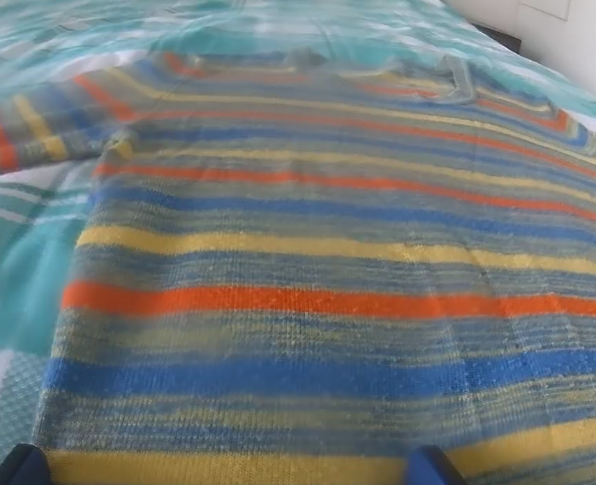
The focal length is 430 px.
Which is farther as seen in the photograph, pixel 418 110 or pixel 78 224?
pixel 418 110

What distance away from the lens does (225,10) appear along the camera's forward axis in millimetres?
778

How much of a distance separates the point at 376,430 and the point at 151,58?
35.2 centimetres

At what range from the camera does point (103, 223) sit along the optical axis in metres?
0.149

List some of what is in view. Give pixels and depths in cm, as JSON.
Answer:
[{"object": "striped knit sweater", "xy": [370, 300], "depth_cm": 13.7}]

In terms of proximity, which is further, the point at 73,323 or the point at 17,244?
the point at 17,244

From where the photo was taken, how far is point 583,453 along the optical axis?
0.098 metres

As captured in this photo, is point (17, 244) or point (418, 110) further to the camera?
point (418, 110)

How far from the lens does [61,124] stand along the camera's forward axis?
23.7 centimetres

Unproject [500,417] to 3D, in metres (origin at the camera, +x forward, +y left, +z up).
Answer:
(0.106, -0.060, -0.046)

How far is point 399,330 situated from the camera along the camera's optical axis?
0.128 metres

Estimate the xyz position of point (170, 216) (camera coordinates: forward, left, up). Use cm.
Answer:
(16.0, 4.8, 1.1)

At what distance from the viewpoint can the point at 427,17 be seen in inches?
36.93

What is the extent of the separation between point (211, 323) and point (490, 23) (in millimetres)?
2141

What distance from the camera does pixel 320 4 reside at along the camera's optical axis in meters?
0.923

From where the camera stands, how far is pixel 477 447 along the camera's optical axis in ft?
0.324

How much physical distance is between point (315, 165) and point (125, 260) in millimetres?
108

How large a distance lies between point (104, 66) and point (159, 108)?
5.34 inches
